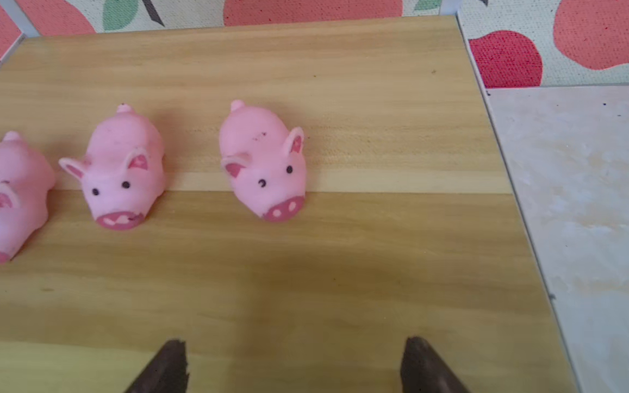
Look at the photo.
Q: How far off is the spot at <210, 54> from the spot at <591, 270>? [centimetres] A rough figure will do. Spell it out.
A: Thirty-two centimetres
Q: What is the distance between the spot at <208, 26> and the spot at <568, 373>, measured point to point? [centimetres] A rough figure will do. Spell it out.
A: Thirty-nine centimetres
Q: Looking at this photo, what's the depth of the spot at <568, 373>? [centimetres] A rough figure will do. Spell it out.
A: Twelve centimetres
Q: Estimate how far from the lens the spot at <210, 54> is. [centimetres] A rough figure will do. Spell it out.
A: Twenty-one centimetres
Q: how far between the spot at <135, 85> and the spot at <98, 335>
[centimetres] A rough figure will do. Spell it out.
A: Thirteen centimetres
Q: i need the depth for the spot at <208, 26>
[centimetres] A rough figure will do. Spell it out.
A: Thirty-eight centimetres
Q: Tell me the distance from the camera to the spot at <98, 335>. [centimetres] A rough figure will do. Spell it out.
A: Thirteen centimetres
